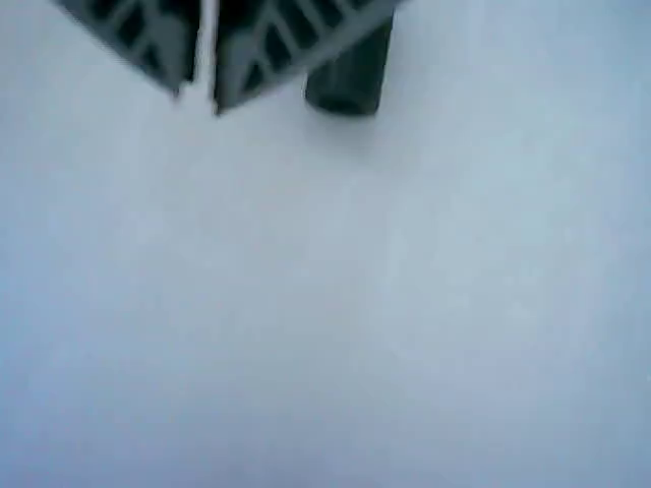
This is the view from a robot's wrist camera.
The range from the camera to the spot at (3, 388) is 0.27m.
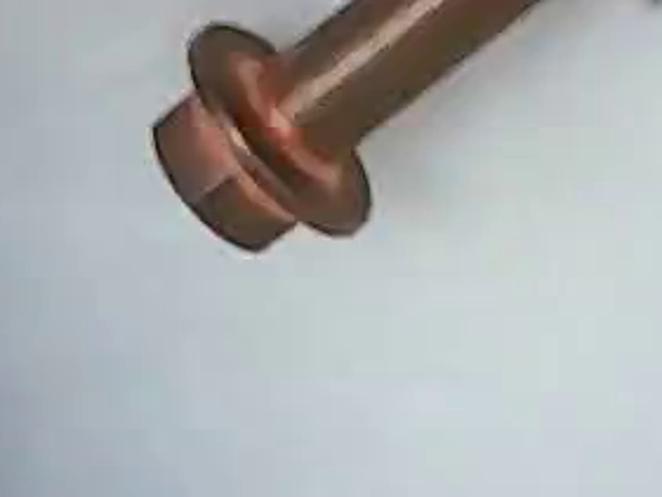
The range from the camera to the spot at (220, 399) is 0.19m.
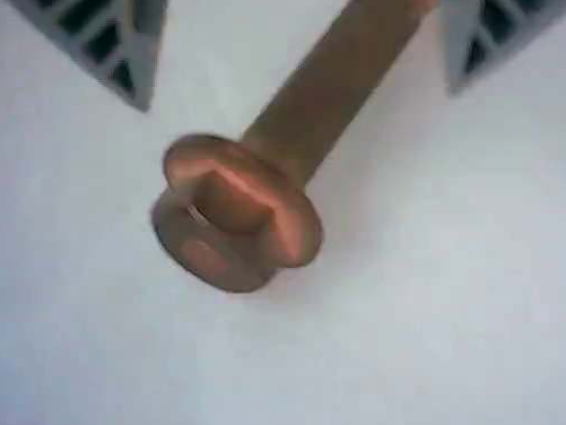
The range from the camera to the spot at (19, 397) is 0.20m.
